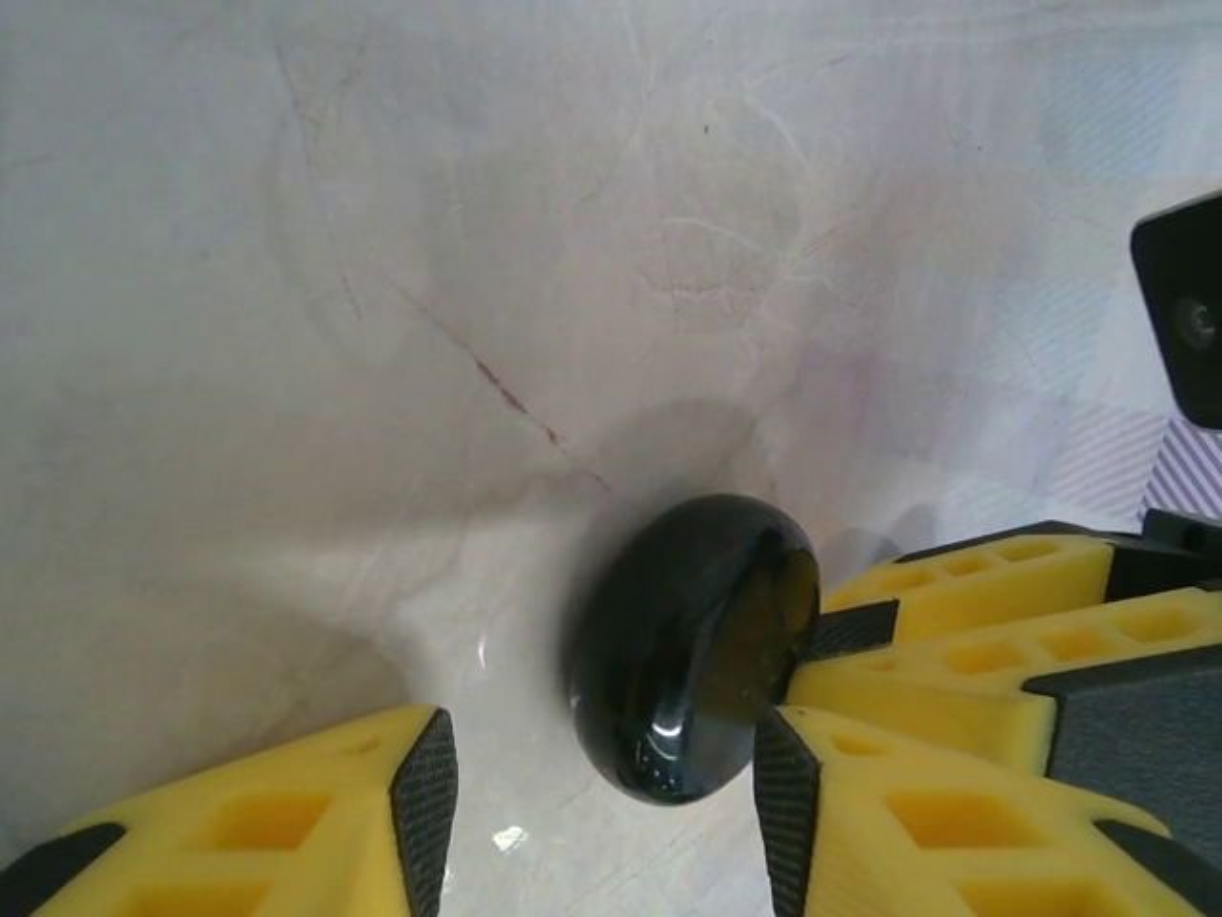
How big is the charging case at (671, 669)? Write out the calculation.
Actual size: about 4.5 cm
Opposite edges: (613, 781), (761, 502)
Size in the image = sqrt((761 - 613)^2 + (781 - 502)^2) = 316 px
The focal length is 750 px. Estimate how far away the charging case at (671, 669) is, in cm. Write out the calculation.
Depth = focal length * actual size / size in the image = 750 * 4.5 / 316 = 10.7 cm
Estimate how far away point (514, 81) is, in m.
0.079
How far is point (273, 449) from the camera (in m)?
0.072
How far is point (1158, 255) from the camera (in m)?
0.137
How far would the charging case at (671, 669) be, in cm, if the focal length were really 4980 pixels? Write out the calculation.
Depth = focal length * actual size / size in the image = 4980 * 4.5 / 316 = 70.9 cm
